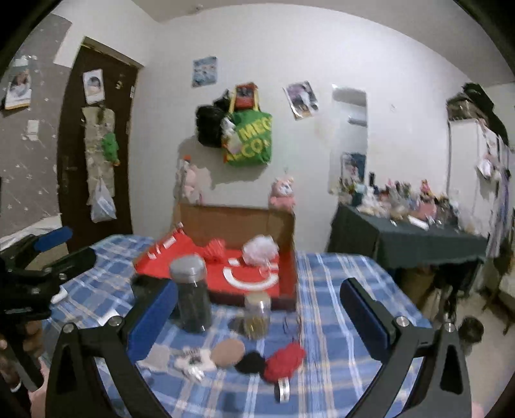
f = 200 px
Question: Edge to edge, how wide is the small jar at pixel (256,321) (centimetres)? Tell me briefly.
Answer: Roughly 3.9 cm.

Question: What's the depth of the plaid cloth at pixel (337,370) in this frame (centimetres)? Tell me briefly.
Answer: Around 21.2 cm.

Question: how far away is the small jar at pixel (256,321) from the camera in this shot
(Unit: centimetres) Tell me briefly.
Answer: 27.6 cm or so.

